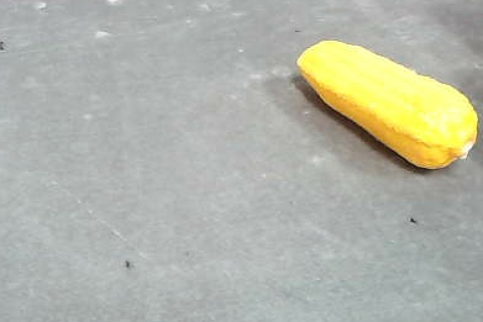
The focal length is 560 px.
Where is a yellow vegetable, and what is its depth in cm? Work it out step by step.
Location: (410, 110)
Edges: (366, 130), (407, 69)
Apparent size = √((407 - 366)² + (130 - 69)²) = 73 px
Physical size ≈ 4.1 cm
Depth = focal length · physical size / apparent size = 560 · 4.1 / 73 = 31.5 cm
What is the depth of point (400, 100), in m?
0.309
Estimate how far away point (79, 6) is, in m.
0.485
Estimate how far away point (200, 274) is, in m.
0.256
